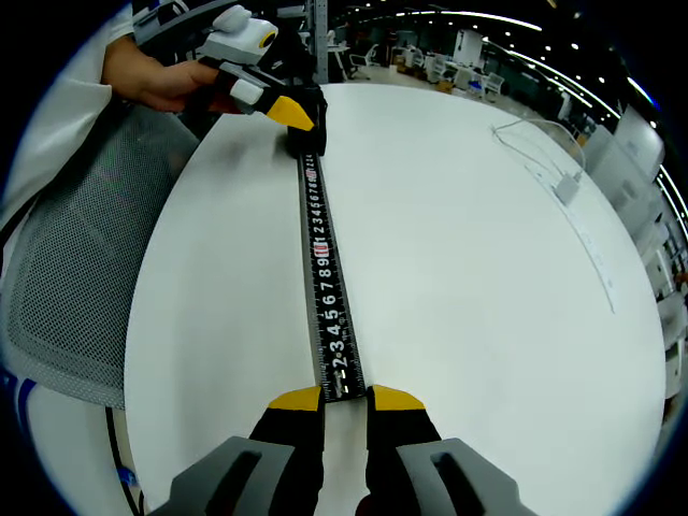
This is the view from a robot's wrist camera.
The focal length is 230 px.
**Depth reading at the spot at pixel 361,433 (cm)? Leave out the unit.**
11.0

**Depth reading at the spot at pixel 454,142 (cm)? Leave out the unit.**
28.0

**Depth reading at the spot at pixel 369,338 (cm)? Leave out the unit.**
14.1

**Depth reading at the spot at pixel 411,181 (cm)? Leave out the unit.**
21.9

